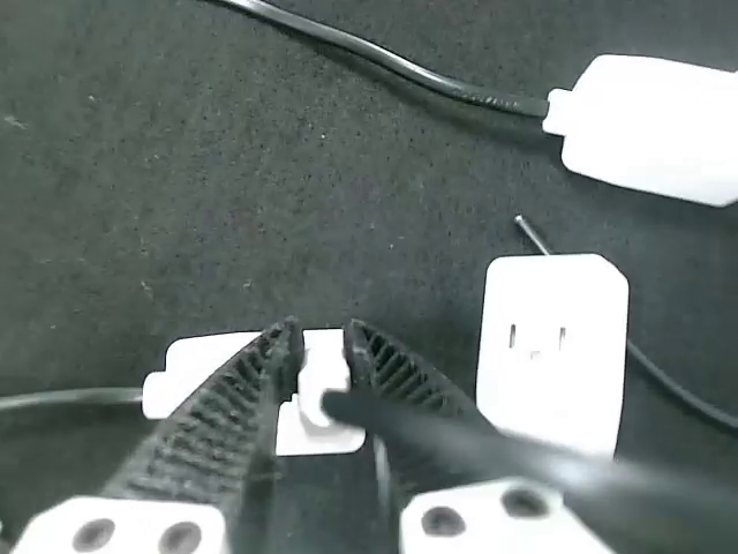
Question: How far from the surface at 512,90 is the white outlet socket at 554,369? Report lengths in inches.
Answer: approx. 3.3 inches

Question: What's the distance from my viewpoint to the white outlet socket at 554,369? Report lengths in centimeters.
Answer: approx. 11.9 centimeters

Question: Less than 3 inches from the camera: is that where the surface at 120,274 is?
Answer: no

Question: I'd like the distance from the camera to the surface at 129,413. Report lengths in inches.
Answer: approx. 5.8 inches

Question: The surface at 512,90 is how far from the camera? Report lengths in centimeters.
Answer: approx. 15.6 centimeters

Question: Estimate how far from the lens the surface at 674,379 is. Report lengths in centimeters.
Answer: approx. 13.8 centimeters

